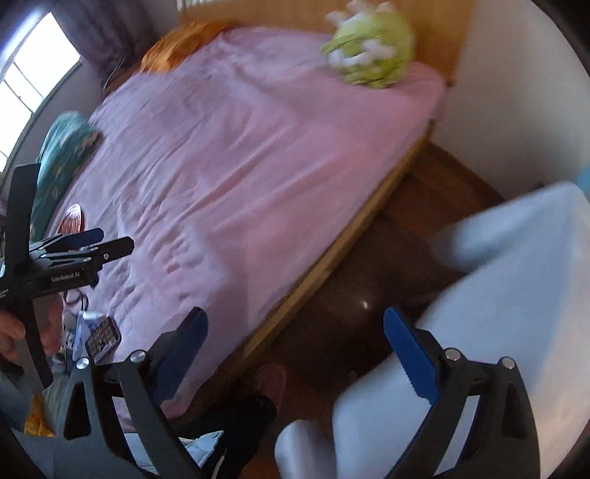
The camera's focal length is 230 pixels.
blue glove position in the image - Not visible.
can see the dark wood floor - Yes.
